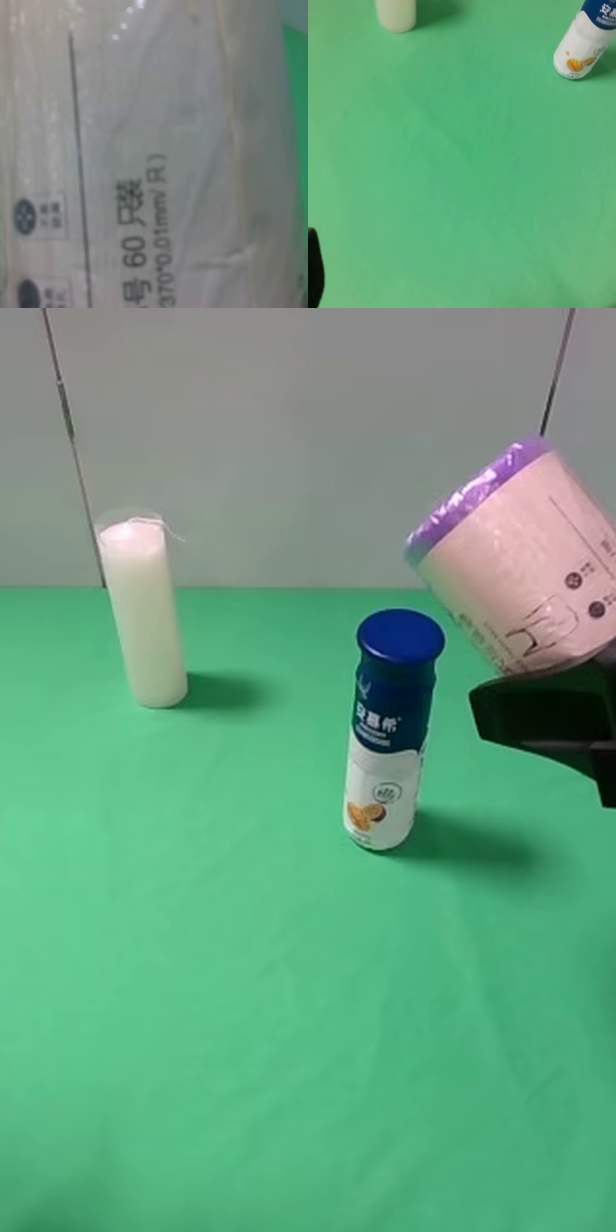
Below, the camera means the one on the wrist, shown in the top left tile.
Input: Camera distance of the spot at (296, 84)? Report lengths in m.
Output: About 0.500 m from the camera.
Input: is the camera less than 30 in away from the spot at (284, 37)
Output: Yes.
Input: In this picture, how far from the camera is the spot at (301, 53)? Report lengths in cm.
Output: That's 53.7 cm.
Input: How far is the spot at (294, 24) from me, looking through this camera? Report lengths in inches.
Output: 21.0 in.
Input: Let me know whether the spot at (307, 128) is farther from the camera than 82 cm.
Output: No.
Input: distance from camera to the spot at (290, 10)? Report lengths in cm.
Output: Looks like 52.4 cm.
